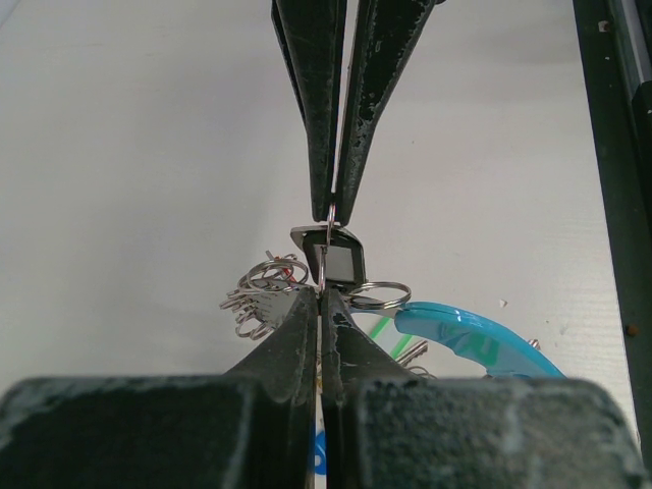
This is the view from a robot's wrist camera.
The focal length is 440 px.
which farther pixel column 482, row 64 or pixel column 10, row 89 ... pixel column 10, row 89
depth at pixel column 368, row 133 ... 5 inches
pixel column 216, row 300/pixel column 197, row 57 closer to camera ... pixel column 216, row 300
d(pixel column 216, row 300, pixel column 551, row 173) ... 11 inches
